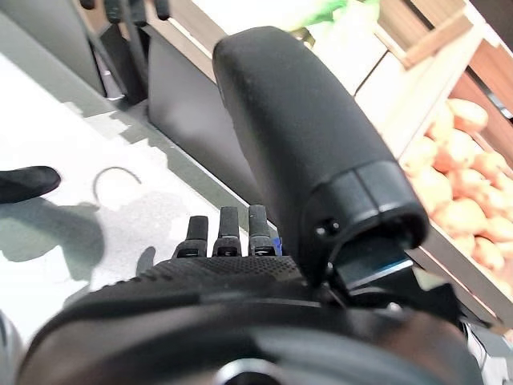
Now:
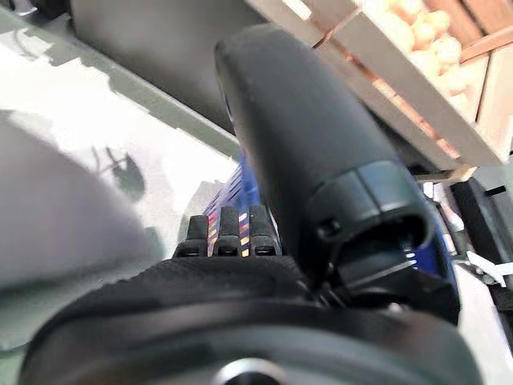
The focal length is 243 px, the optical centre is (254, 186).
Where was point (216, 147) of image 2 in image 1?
[245, 226]
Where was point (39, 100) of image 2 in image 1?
[106, 176]
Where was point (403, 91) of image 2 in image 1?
[430, 246]
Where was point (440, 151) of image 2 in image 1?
[477, 304]
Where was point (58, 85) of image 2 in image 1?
[124, 163]
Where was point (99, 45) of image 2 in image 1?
[165, 129]
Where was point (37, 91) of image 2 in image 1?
[106, 168]
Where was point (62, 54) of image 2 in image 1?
[135, 135]
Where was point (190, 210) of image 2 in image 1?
hidden
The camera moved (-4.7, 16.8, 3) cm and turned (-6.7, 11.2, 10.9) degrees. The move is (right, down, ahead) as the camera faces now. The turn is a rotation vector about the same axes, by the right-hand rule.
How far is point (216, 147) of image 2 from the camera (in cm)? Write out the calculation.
In image 1: (245, 226)
Lens distortion: small
With the camera's turn undone = (245, 226) rotated by (6.7, -11.2, -10.9) degrees = (202, 203)
Shift in y = 203 - 147 = 56 px
Pixels from centre = 203 - 186 = 17 px
Depth = (focal length * move down - pixels from centre * move ahead) / shift = (243 * 16.8 - 17 * 3) / 56 = (4082.4 - 51) / 56 = 4031.4 / 56 = 72.0 cm
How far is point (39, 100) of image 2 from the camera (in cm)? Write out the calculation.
In image 1: (106, 176)
Lens distortion: small
With the camera's turn undone = (106, 176) rotated by (6.7, -11.2, -10.9) degrees = (28, 182)
Shift in y = 182 - 100 = 82 px
Pixels from centre = 182 - 186 = -4 px
Depth = (focal length * move down - pixels from centre * move ahead) / shift = (243 * 16.8 - (-4) * 3) / 82 = (4082.4 - (-12)) / 82 = 4094.4 / 82 = 49.9 cm
